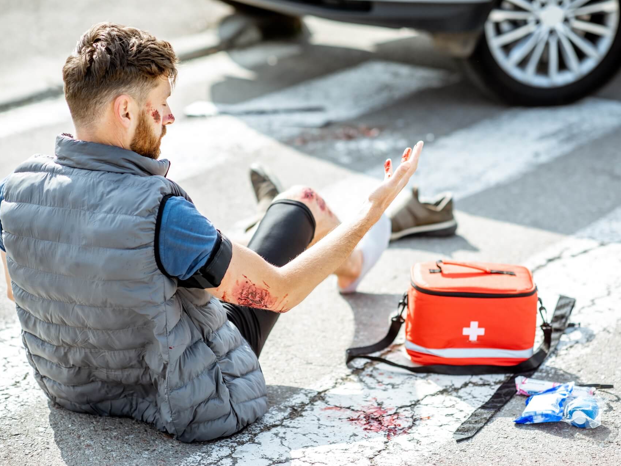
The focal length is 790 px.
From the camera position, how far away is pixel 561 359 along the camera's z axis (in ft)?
10.7

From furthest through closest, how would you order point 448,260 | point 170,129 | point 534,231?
point 170,129 > point 534,231 > point 448,260

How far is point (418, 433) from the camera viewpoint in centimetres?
281

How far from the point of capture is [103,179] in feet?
7.59

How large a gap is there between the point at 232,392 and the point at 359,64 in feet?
15.7

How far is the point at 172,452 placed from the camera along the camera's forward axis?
2.63 metres

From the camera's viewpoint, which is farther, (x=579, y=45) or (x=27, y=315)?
(x=579, y=45)

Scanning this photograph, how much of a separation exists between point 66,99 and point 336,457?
1.44m

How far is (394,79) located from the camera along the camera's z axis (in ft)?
21.8

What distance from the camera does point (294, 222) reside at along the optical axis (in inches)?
122

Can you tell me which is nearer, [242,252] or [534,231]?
[242,252]

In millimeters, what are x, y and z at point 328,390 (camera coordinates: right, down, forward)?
(71, 620, 3100)

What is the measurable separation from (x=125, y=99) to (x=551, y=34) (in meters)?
4.47

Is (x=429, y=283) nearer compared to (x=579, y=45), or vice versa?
(x=429, y=283)

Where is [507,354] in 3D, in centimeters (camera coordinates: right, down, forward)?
(79, 49, 316)

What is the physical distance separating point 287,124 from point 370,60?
1623 millimetres

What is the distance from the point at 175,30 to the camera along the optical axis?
7.38 metres

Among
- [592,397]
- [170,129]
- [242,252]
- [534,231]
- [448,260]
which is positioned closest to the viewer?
[242,252]

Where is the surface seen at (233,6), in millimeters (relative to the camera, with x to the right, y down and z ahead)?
(-722, -2131, 7458)

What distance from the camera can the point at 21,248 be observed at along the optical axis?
244cm

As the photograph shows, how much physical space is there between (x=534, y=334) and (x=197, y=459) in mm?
1422

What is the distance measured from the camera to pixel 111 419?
277cm

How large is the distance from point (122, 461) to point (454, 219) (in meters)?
2.39
